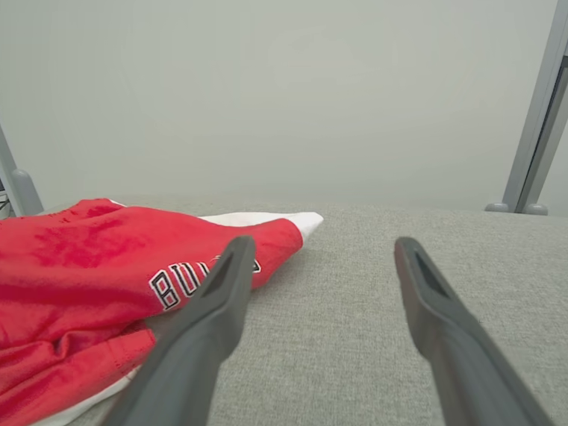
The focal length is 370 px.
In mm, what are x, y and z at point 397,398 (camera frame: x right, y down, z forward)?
(56, 93, 173)

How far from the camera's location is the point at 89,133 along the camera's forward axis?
750mm

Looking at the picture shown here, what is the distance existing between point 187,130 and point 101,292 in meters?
0.540

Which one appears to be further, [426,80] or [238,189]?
[238,189]

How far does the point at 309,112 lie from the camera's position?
62.7cm

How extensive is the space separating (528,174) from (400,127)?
24.9cm

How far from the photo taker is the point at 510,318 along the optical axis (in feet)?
0.689

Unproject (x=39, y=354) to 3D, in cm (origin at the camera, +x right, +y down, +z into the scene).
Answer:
(-11.9, 6.9, 19.0)

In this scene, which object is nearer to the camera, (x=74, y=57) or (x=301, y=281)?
(x=301, y=281)

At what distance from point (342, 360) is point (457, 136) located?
0.513 m

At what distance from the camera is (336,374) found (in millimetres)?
189

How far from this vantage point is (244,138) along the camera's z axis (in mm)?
679

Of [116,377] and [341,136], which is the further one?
[341,136]

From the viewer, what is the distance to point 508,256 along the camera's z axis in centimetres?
26.9

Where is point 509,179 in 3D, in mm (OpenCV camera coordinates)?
(398, -60, 598)

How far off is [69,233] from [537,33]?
62.7 centimetres

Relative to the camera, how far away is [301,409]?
0.574 ft

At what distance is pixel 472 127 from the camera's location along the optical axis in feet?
1.876

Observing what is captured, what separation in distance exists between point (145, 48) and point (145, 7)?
0.203 feet

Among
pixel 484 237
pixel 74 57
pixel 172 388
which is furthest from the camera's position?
pixel 74 57

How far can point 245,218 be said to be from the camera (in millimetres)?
295

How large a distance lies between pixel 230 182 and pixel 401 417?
24.00 inches

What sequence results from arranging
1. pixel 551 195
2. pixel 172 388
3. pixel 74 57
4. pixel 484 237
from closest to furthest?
pixel 172 388 < pixel 484 237 < pixel 551 195 < pixel 74 57
